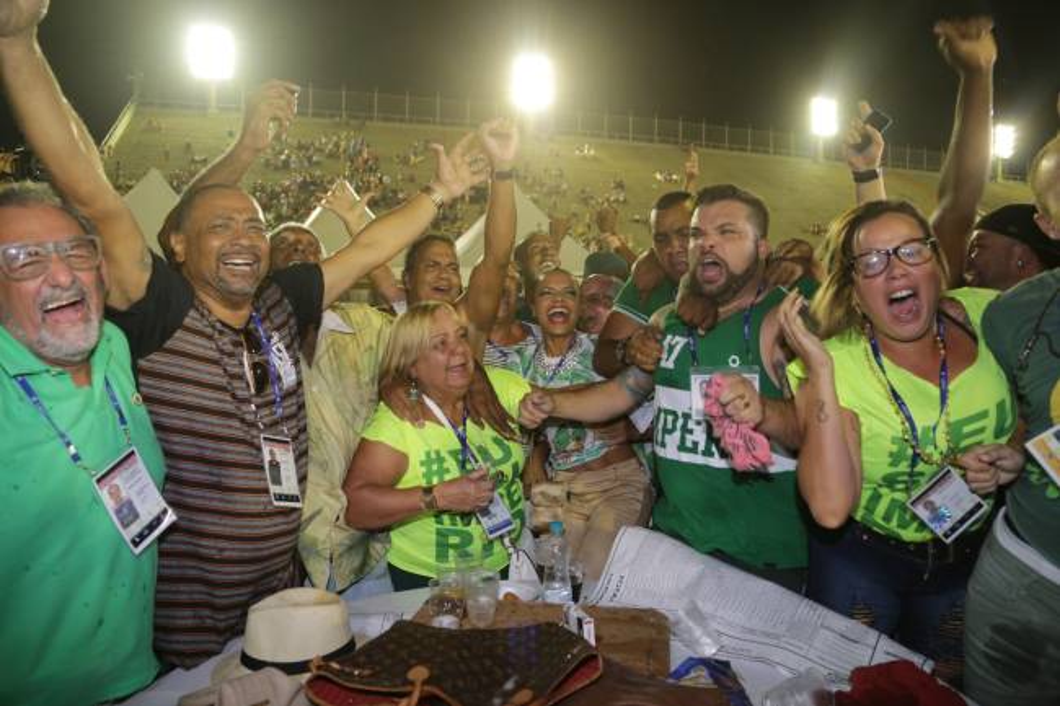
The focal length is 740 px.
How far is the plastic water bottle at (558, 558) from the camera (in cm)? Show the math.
Opposite edges: (552, 521), (560, 604)
Physical span: about 33.3 cm
Span in pixels = sqrt((560 - 552)^2 + (604 - 521)^2) = 83 px
Depth = focal length * physical span / span in pixels = 740 * 33.3 / 83 = 296.9 cm
